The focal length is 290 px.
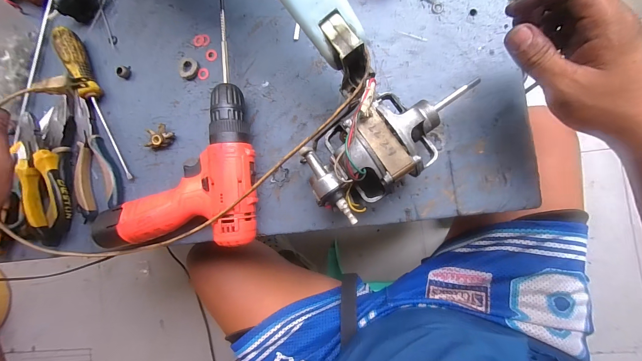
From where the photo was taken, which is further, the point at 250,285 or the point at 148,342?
the point at 148,342

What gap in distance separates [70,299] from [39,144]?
1185mm

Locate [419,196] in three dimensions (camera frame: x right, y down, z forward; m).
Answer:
(0.114, 0.018, 0.333)

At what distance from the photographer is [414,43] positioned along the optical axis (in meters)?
0.344

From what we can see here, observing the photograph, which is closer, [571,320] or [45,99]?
[571,320]

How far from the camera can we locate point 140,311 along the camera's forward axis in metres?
1.133

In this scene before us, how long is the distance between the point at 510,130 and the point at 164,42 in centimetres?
44.7

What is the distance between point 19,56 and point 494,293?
0.730 meters

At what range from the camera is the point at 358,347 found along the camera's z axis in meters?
0.373

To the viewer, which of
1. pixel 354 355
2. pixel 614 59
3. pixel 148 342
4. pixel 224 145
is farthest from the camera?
pixel 148 342

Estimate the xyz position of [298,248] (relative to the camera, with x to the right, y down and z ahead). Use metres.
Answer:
(-0.077, 0.237, 0.998)

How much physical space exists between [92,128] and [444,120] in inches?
17.81

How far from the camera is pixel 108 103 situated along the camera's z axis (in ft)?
1.293

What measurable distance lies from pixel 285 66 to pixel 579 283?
48.3 centimetres

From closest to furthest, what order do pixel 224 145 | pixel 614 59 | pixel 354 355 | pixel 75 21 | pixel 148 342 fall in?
pixel 614 59 < pixel 224 145 < pixel 354 355 < pixel 75 21 < pixel 148 342

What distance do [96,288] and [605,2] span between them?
5.128 feet

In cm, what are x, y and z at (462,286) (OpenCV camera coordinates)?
(20.5, 15.4, 42.0)

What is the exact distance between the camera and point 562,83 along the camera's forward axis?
0.740 ft

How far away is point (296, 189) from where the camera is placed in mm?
355

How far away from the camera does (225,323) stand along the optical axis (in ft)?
1.582

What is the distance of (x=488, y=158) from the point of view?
324mm

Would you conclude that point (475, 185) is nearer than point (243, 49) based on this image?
Yes

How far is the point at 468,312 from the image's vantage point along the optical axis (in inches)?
15.61
